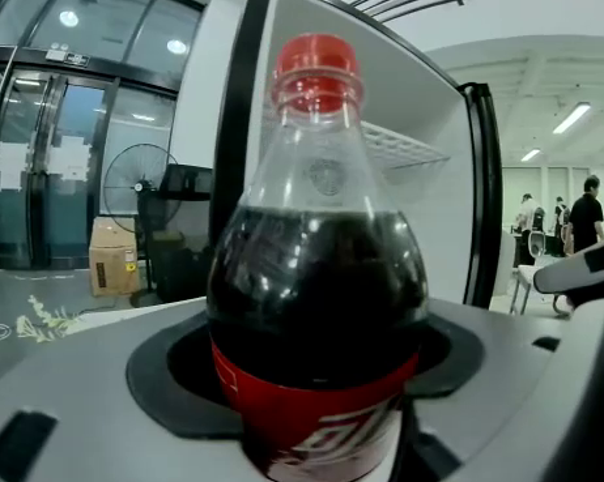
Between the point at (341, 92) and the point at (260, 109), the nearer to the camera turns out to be the point at (341, 92).
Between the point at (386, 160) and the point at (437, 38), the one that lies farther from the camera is the point at (437, 38).
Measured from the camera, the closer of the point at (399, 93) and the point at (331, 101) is the point at (331, 101).
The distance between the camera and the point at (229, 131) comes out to 115 millimetres.
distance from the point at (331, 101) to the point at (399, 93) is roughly 302 millimetres
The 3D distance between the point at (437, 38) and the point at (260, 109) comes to 2177 millimetres.
